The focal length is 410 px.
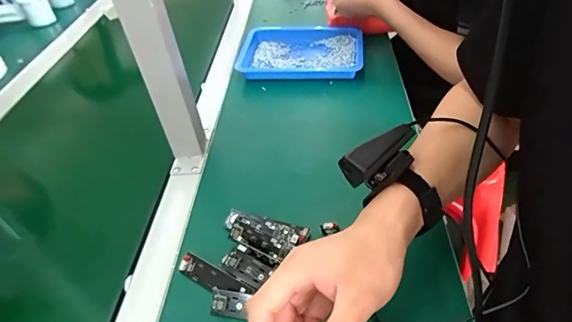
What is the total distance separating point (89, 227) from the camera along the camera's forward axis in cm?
157.2

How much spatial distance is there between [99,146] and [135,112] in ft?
0.69

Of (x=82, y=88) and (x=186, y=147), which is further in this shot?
(x=82, y=88)

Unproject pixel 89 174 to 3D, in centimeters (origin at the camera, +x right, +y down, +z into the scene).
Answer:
(-70.4, 5.5, 161.7)

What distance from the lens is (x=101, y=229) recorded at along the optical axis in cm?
166.6

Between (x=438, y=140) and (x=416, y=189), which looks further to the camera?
(x=438, y=140)

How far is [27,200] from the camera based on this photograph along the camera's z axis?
1388 millimetres

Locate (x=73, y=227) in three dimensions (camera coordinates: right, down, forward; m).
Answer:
(-0.733, 0.237, 1.554)

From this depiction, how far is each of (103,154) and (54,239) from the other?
350 mm

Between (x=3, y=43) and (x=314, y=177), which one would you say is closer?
(x=314, y=177)

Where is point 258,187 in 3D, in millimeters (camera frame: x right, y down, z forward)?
(-34, 35, 546)

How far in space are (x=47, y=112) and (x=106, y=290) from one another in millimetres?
650

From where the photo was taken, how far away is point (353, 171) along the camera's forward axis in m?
0.34

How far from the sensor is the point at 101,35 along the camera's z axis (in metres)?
1.55

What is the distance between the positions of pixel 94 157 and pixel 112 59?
0.36m

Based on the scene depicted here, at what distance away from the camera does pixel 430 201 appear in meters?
0.34

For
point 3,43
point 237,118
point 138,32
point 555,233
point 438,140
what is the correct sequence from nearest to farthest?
point 555,233
point 438,140
point 138,32
point 237,118
point 3,43

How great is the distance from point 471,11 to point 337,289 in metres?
0.46

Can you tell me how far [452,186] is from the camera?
0.37 metres

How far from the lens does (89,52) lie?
1515mm

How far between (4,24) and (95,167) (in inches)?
28.46

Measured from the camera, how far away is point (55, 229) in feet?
4.83

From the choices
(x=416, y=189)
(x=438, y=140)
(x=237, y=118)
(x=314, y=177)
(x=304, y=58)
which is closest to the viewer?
(x=416, y=189)
